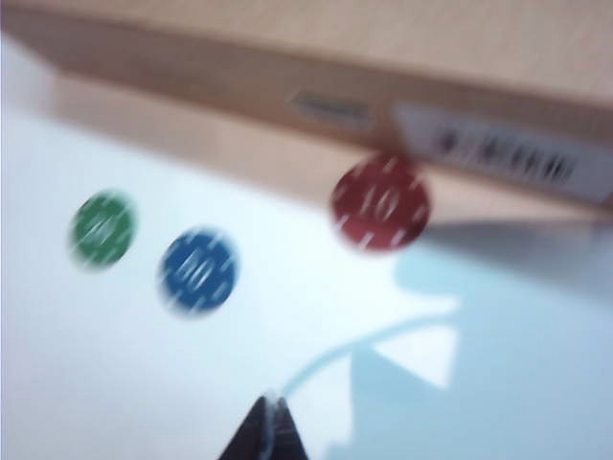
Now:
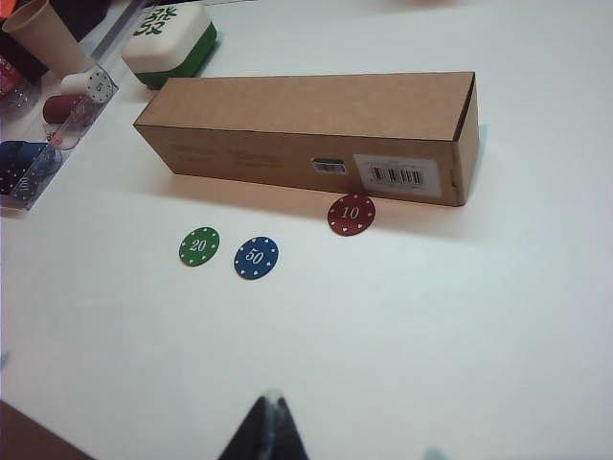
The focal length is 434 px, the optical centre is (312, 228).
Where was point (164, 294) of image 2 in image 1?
[50, 319]
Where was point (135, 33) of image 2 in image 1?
out of view
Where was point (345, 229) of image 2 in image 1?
[366, 237]
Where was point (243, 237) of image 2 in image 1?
[177, 226]
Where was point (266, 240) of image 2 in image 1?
[217, 238]
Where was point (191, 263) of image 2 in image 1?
[88, 262]
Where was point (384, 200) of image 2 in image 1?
[453, 177]
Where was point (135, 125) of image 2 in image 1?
out of view
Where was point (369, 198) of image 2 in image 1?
[420, 175]
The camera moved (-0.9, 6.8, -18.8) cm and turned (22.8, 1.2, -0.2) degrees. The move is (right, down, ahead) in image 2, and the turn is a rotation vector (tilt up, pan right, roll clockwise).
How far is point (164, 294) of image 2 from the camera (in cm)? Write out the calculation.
Match in image 1: (50, 319)
Lens distortion: small
With the camera's turn undone = (50, 319) rotated by (-22.8, -1.2, 0.2) degrees = (-15, 530)
Parallax in y = 530 - 294 = 236 px
Pixels from centre = 530 - 228 = 302 px
Depth = (focal length · move down - pixels from centre · move ahead) / parallax = (434 · 6.8 - 302 · (-18.8)) / 236 = (2951.2 - (-5677.6)) / 236 = 8628.8 / 236 = 36.6 cm
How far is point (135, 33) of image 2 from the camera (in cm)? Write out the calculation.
Match in image 1: out of view, so can't triangulate
Depth by eye ≈ 52.5 cm
